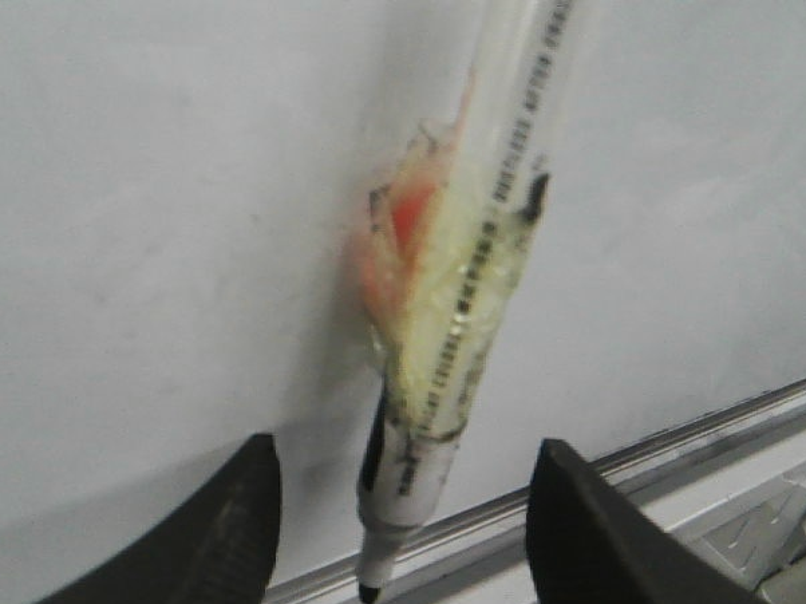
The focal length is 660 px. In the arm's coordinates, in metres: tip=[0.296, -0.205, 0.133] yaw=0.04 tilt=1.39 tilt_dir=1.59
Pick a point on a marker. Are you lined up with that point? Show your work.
Marker: pixel (447, 335)
Where the gripper would land if lowered vertically: (405, 482)
Gap right in the image ~ 0.001 m
Gap up in the image ~ -0.001 m
Image right, in the arm's axes = (cos(yaw), sin(yaw)) = (cos(0.04), sin(0.04)) = (0.999, 0.040)
Image up, in the arm's axes = (-sin(yaw), cos(yaw)) = (-0.040, 0.999)
Move = gap right * image right + gap up * image up = 0.001 * (0.999, 0.040) + (-0.001) * (-0.040, 0.999) = (0.001, -0.001) m
Goal = tip + move = (0.296, -0.205) + (0.001, -0.001) = (0.297, -0.206) m
Distance to move = sqrt(0.001**2 + (-0.001)**2) = 0.001 m
Lined up (within 0.02 m)? 0.001 < 0.02, so yes
